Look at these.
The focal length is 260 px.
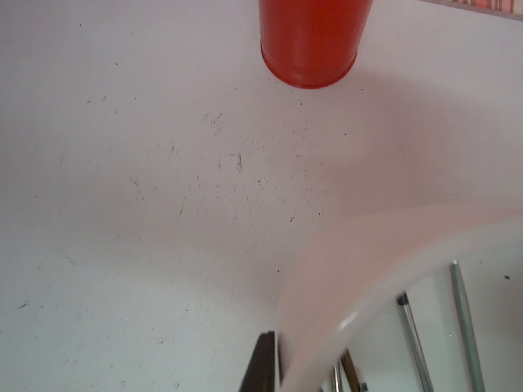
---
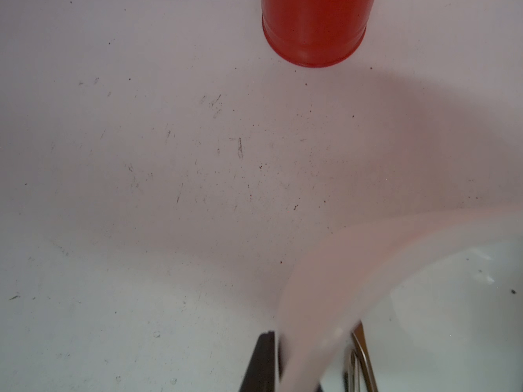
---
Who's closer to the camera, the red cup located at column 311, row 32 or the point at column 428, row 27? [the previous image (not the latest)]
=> The red cup located at column 311, row 32.
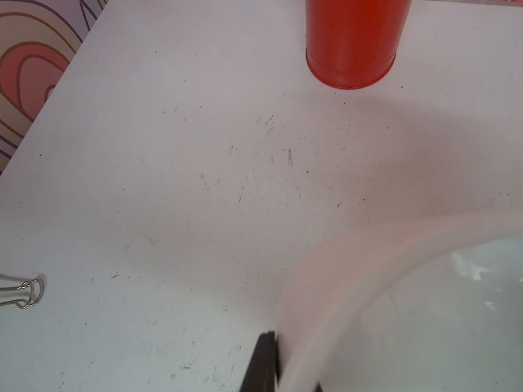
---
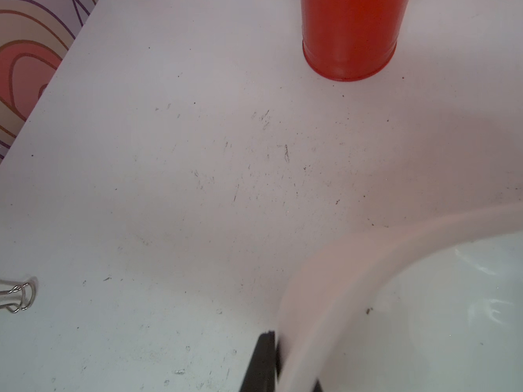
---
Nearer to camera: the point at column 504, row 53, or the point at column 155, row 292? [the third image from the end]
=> The point at column 155, row 292 is closest.
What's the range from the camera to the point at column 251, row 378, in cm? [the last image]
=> Looks like 7.1 cm.
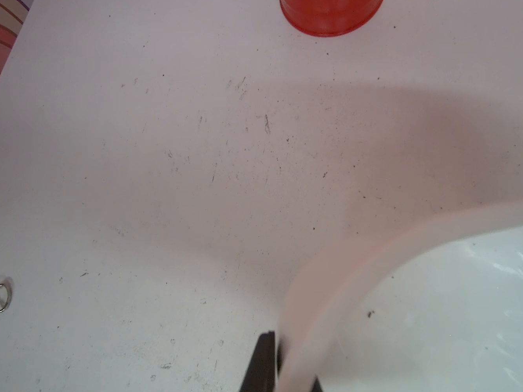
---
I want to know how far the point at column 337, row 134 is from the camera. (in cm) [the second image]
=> Close to 20.6 cm.
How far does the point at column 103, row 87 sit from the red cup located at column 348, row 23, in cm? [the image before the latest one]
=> ~27.1 cm
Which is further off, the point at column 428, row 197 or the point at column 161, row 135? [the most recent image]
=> the point at column 161, row 135
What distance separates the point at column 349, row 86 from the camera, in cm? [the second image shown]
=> Around 21.6 cm.
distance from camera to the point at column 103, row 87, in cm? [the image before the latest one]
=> 31.4 cm, roughly.
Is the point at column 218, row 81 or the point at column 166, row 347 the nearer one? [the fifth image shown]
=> The point at column 166, row 347, it seems.
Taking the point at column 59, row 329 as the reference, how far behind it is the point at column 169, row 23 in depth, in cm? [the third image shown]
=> 11.1 cm.
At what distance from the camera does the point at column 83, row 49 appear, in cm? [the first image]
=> Around 26.7 cm.
